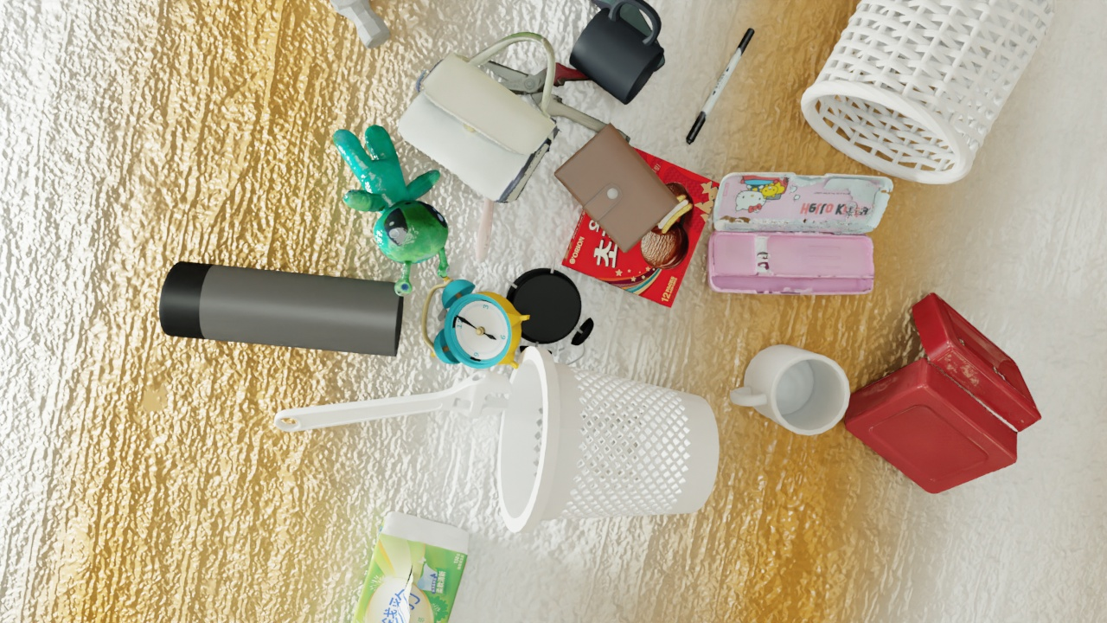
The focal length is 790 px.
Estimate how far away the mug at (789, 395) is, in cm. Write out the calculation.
Edges: (747, 365), (846, 412)
Real size across the view: about 12.6 cm
Size in pixels = sqrt((846 - 747)^2 + (412 - 365)^2) = 110 px
Depth = focal length * real size / size in pixels = 790 * 12.6 / 110 = 90.5 cm
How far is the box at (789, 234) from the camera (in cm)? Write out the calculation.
Edges: (713, 210), (884, 213)
Real size across the view: about 19.9 cm
Size in pixels = sqrt((884 - 713)^2 + (213 - 210)^2) = 171 px
Depth = focal length * real size / size in pixels = 790 * 19.9 / 171 = 91.9 cm
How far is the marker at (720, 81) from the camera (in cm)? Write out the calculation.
Edges: (752, 28), (687, 143)
Real size across the view: about 15.4 cm
Size in pixels = sqrt((752 - 687)^2 + (143 - 28)^2) = 132 px
Depth = focal length * real size / size in pixels = 790 * 15.4 / 132 = 92.2 cm
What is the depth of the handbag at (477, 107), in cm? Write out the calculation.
Edges: (538, 35), (450, 172)
Real size across the view: about 17.5 cm
Size in pixels = sqrt((538 - 450)^2 + (172 - 35)^2) = 163 px
Depth = focal length * real size / size in pixels = 790 * 17.5 / 163 = 84.8 cm
